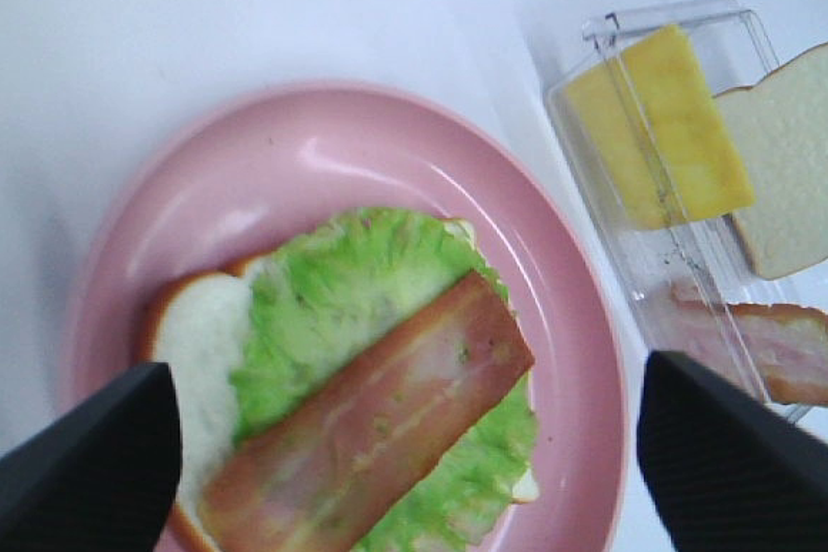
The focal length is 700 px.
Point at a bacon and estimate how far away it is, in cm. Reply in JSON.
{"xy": [301, 491], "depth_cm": 20.9}
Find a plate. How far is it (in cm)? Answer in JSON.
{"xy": [291, 156], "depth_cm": 26.0}
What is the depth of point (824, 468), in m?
0.081
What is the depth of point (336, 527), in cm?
21.3
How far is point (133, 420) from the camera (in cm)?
10.1
